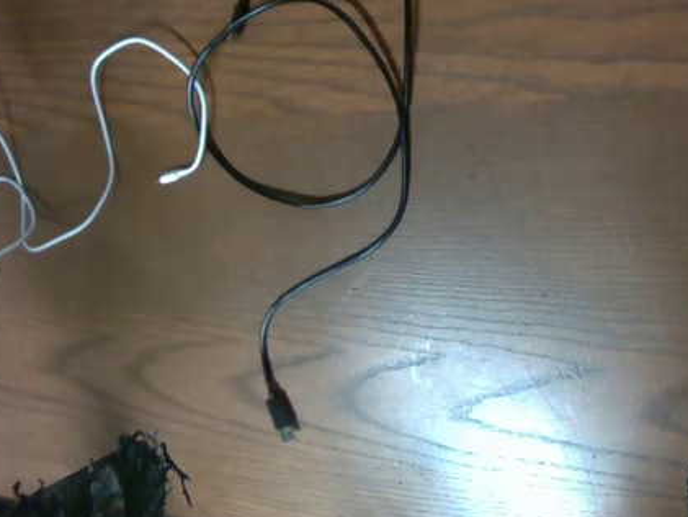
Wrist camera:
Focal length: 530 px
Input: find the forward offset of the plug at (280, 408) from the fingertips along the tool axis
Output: 29.5 centimeters.
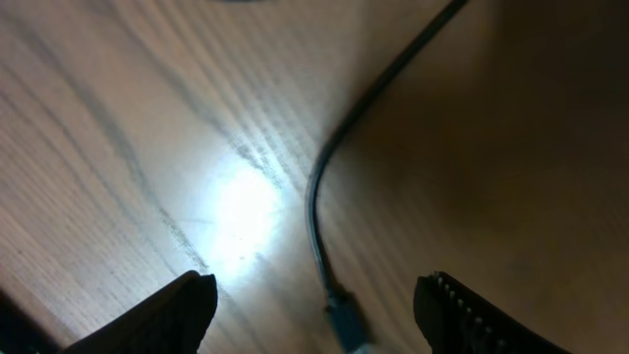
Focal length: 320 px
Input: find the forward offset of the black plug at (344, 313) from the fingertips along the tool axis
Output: 5.3 centimeters.
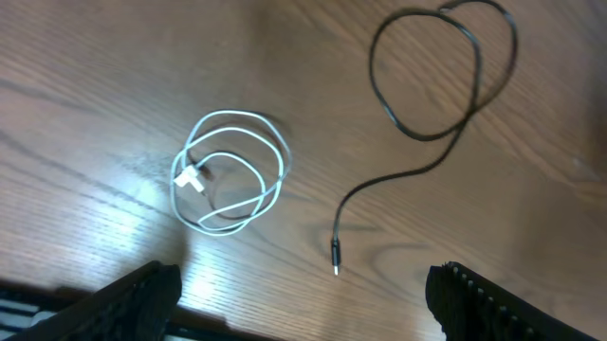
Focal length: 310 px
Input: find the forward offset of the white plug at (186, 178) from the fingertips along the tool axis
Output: 22.7 centimeters.
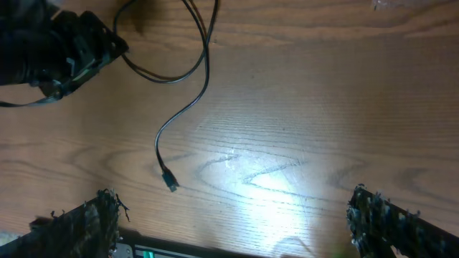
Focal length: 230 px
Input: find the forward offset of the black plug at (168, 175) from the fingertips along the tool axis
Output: 29.3 centimeters.
